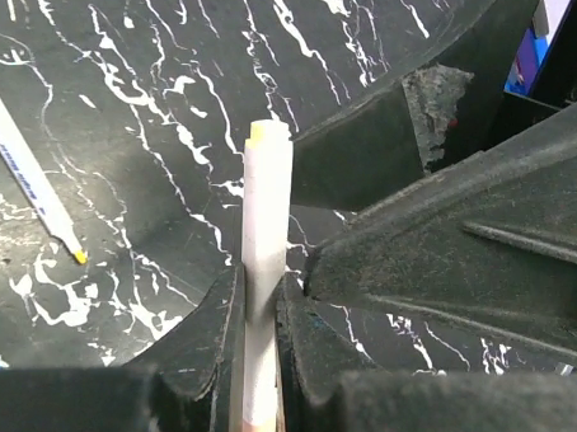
Q: How far is it from point (507, 235) over to point (356, 224)? [centimetres]
A: About 3.3 cm.
Q: How far is it from point (226, 90) over to point (47, 228)? [centimetres]
A: About 14.6 cm.
Q: How far is it from point (468, 210) over to point (516, 252)? [centimetres]
A: About 1.8 cm.
Q: From where this photo was taken, how far away is point (507, 235)? [centimetres]
A: About 11.0 cm.
Q: Point (47, 228) — depth? [centimetres]
A: About 25.7 cm.
Q: Which one is more in the foreground, point (516, 252) or point (258, 75)?
A: Point (516, 252).
Q: Is distance camera to point (226, 90) smaller than 16 cm? Yes or no?
A: No.
Q: Need depth of point (468, 210) from the camera. [centimetres]
A: About 10.7 cm.
